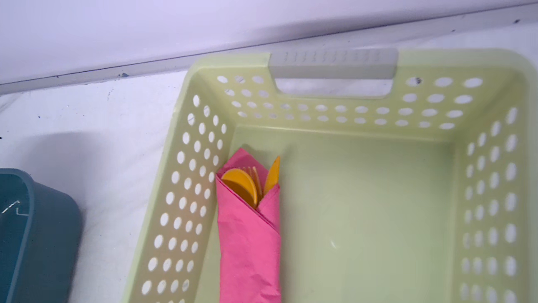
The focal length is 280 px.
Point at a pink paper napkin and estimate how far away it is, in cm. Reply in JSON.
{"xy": [250, 295], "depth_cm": 21.0}
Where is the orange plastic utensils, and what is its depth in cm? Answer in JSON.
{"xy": [242, 185], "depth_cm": 23.8}
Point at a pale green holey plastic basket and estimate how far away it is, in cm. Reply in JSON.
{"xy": [493, 243], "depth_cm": 15.1}
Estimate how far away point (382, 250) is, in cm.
21.2
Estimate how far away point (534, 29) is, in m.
0.22
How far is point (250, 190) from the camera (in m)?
0.23
